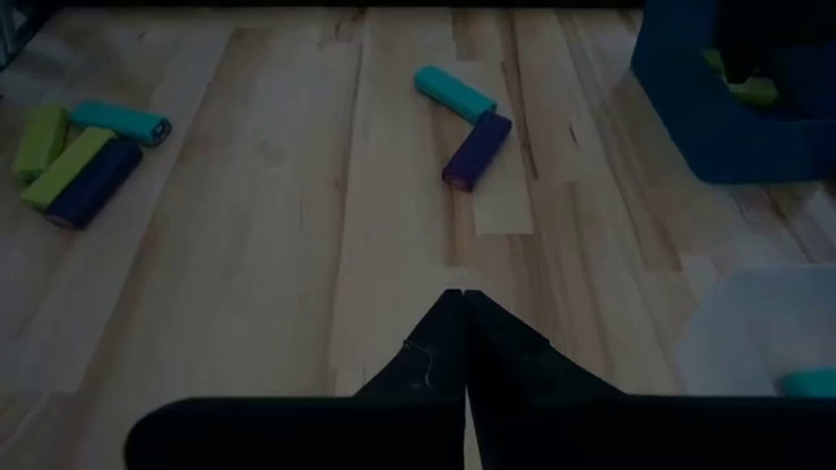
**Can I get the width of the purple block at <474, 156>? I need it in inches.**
Approximately 0.9 inches.

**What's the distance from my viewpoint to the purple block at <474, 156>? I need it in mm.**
Estimated at 317 millimeters.

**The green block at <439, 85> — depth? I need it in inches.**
Around 14.3 inches.

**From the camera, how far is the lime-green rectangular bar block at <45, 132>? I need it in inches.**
Around 12.8 inches.

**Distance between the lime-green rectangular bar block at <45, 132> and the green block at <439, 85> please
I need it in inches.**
12.4 inches or so.

